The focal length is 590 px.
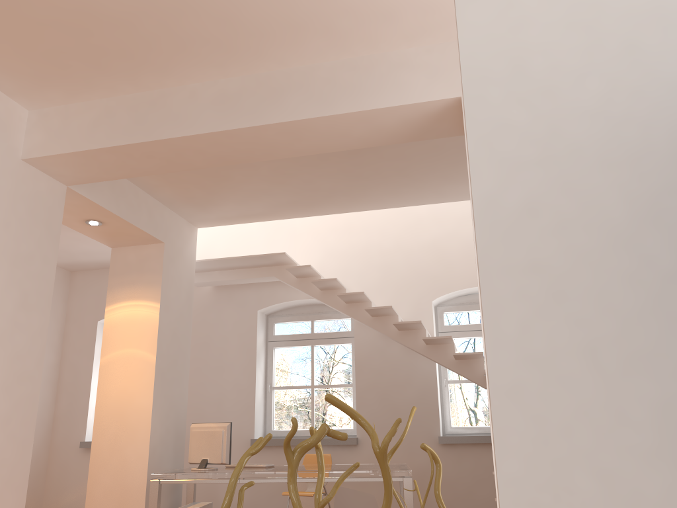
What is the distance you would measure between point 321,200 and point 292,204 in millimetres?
328

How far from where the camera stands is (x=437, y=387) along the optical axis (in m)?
6.93

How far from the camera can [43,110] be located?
4.35 m

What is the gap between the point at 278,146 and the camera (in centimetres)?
414

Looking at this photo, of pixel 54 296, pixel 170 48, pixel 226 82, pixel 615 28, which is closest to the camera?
pixel 615 28

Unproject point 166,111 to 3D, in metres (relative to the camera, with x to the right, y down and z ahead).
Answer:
(-1.20, -0.99, 4.07)

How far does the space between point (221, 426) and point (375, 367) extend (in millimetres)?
2314

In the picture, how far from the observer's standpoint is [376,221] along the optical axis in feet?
25.3

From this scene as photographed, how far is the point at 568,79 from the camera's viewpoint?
815 mm

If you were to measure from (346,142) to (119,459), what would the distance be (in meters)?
3.78

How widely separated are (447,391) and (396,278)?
152cm

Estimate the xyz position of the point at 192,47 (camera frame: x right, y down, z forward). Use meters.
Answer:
(-0.92, -1.30, 3.70)

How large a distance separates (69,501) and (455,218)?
6.20 meters

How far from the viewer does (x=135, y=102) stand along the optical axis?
13.6 ft

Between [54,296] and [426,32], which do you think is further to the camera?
[54,296]

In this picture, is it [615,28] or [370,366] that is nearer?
[615,28]

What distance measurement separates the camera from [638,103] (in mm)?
782

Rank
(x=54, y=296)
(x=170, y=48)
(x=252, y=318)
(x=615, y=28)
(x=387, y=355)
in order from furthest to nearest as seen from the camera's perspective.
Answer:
(x=54, y=296) → (x=252, y=318) → (x=387, y=355) → (x=170, y=48) → (x=615, y=28)

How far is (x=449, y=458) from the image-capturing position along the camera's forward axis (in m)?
6.68

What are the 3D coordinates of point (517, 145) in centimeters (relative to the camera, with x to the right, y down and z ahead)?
(25, -15, 81)

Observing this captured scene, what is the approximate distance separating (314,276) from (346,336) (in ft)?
3.90

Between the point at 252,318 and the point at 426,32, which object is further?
the point at 252,318

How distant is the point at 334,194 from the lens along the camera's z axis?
600cm
